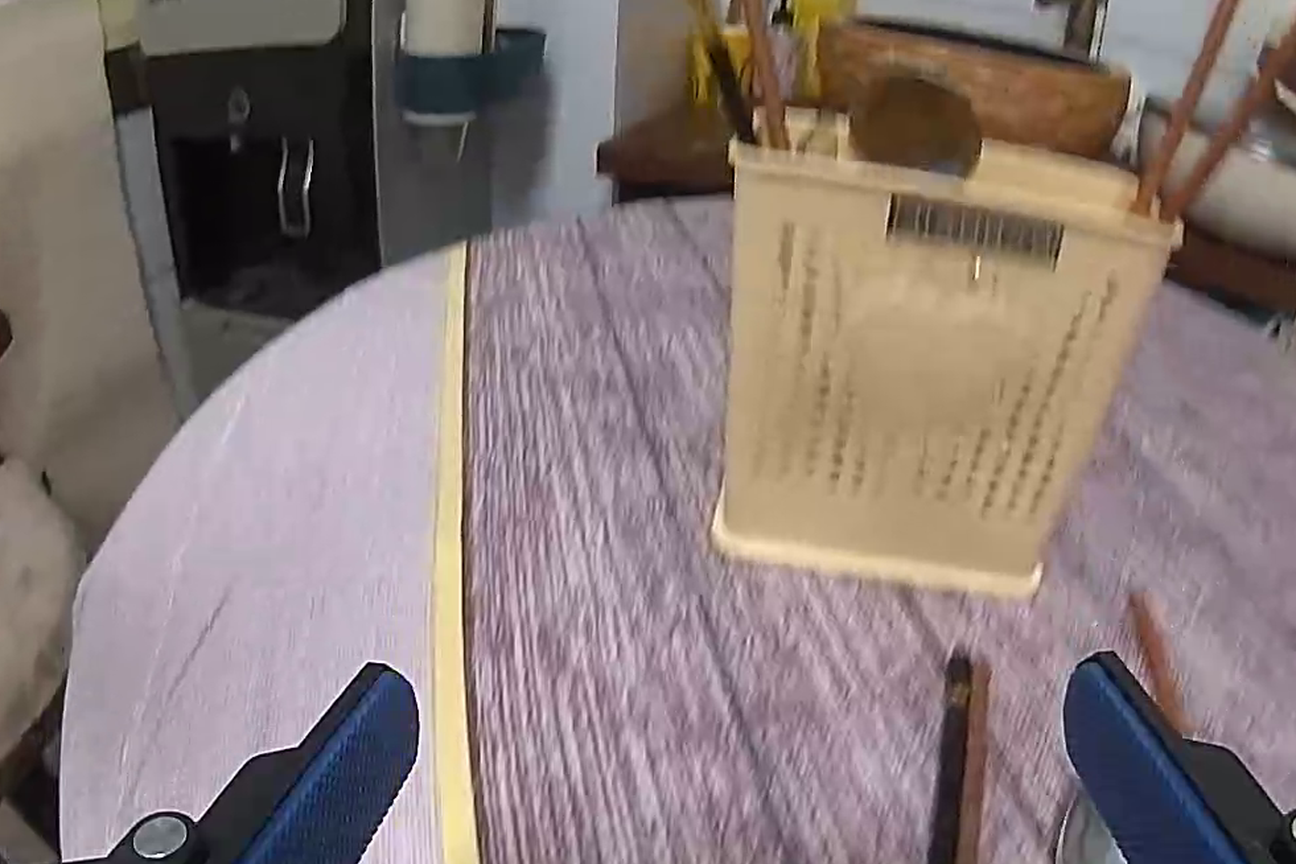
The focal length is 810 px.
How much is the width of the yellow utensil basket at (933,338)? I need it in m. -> My estimate is 0.127 m.
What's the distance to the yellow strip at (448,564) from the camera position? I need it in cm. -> Approximately 29.0 cm.
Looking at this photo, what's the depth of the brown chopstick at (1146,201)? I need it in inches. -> I'd say 9.3 in.
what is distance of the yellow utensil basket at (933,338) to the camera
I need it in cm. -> Roughly 24.6 cm from the viewpoint.
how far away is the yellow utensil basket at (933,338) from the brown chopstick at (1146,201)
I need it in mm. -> About 88 mm, straight-line.
